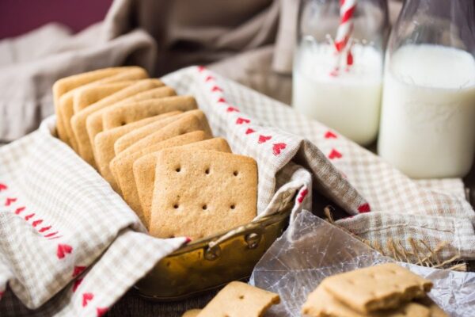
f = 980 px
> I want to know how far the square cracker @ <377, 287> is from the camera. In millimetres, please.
The depth is 541 millimetres.
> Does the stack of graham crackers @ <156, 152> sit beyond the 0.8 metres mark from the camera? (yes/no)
no
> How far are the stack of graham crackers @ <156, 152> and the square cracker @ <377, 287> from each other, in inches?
Estimated: 6.9 inches.
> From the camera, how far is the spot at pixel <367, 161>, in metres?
0.706 metres from the camera.
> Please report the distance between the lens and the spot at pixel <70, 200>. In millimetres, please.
Close to 617 millimetres.
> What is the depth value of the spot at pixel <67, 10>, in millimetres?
That's 943 millimetres.
